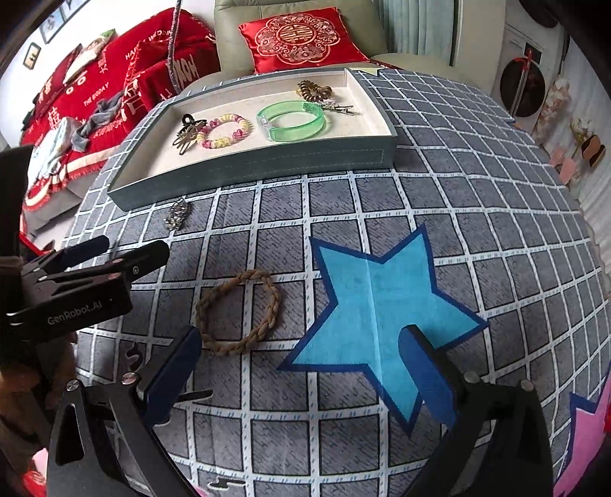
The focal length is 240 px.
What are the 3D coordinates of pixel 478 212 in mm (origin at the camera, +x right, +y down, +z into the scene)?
(154, -41, 155)

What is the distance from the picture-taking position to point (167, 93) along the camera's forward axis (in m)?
0.607

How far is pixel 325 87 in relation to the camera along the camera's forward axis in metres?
0.240

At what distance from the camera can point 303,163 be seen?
0.594 ft

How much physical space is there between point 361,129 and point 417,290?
0.178 meters

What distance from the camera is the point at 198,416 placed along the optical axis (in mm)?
114

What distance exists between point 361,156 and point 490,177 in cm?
14.8

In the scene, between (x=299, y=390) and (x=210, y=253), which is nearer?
(x=299, y=390)

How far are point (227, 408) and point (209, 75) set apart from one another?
93.2cm

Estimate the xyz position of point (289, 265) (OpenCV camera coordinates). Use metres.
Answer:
(-0.006, 0.003, 0.156)

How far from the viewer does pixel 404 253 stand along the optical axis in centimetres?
14.9

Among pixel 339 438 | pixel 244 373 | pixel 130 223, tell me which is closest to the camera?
pixel 339 438

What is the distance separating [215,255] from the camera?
0.545 feet

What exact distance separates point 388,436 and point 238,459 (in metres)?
0.089

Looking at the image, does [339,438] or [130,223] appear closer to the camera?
[339,438]

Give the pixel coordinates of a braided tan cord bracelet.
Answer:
(237, 312)

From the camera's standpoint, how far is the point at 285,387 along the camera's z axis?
0.393ft

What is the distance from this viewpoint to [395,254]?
5.88 inches
